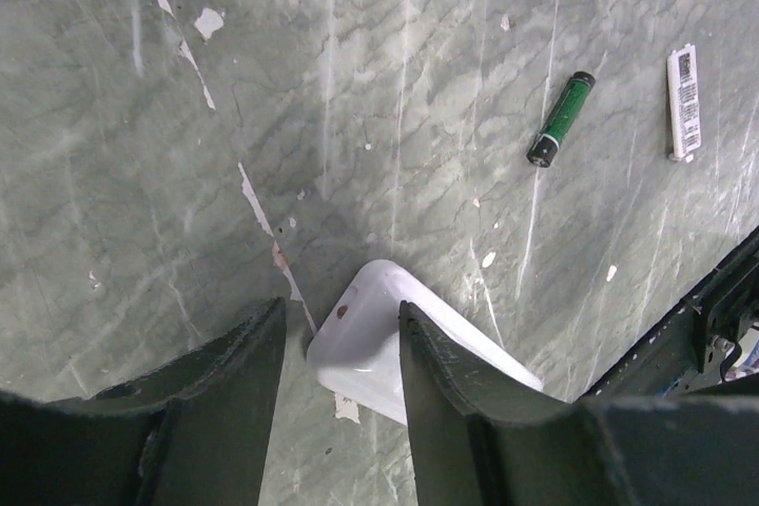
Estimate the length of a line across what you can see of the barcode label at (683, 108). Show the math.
Actual size ≈ 6.0 cm
Edge pixels: (682, 49), (685, 160)
Apparent size = √((685 - 682)² + (160 - 49)²) = 111 px
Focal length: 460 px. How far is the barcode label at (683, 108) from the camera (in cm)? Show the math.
Depth = focal length × actual size / apparent size = 460 × 6.0 / 111 = 24.9 cm
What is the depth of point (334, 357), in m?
0.156
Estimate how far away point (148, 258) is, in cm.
12.7
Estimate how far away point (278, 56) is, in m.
0.131
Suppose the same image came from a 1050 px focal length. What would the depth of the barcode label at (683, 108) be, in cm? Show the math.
Depth = focal length × actual size / apparent size = 1050 × 6.0 / 111 = 56.8 cm
